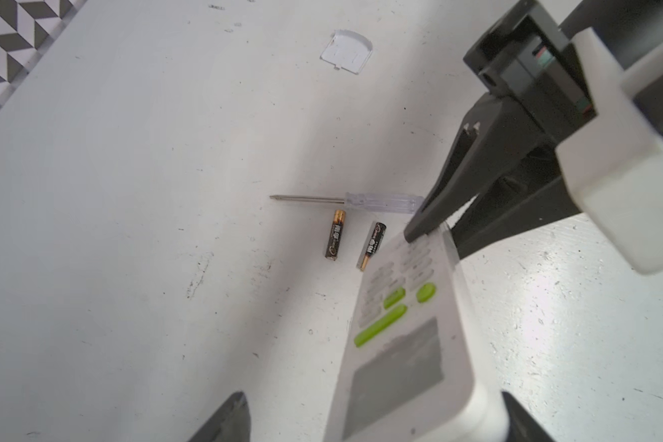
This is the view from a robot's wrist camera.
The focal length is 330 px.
Q1. Lateral alignment with the loose white battery cover @ (347, 51): which direction should the gripper move?
A1. left

Q2. With the loose white battery cover @ (347, 51) as the fixed target, is the thin screwdriver @ (346, 199) moved down or up in the image?
A2. up

Q3. Which way along the left-right axis of the frame is the thin screwdriver @ (346, 199) from the hand?
A3. left

